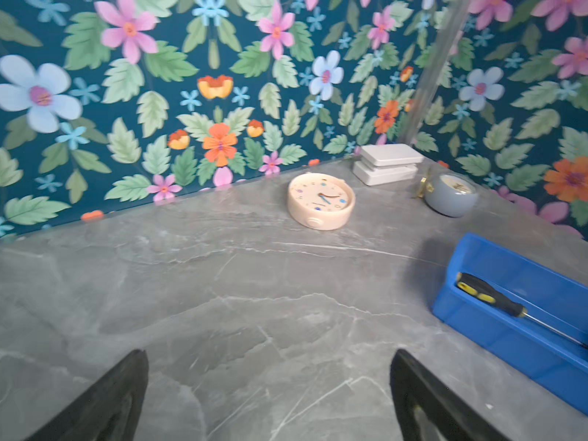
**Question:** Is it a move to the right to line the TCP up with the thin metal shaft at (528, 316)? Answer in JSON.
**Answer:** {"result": true}

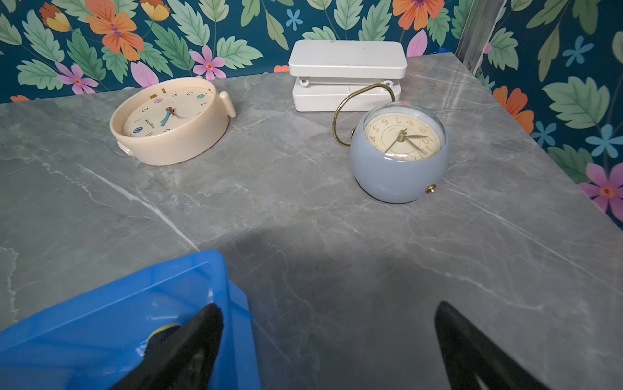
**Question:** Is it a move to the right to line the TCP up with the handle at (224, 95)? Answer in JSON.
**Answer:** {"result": false}

